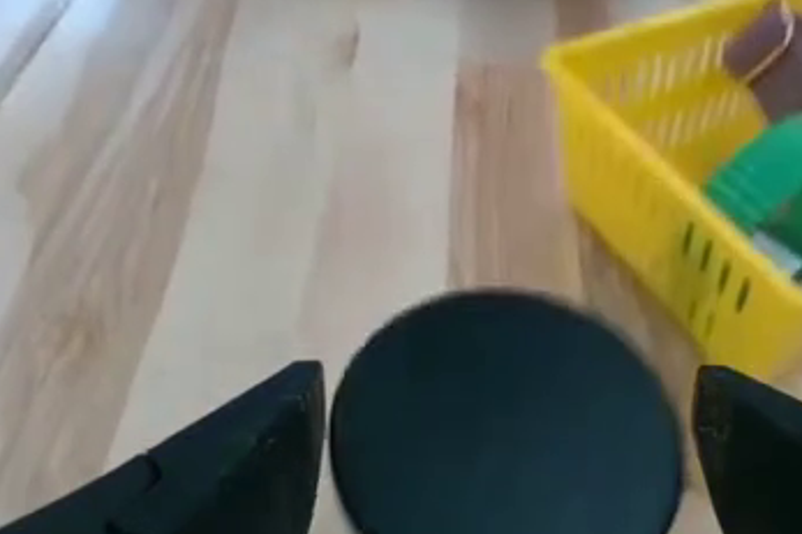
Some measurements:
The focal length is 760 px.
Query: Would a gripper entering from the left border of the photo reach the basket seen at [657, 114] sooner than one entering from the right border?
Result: no
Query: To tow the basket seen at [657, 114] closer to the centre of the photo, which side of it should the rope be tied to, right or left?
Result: left
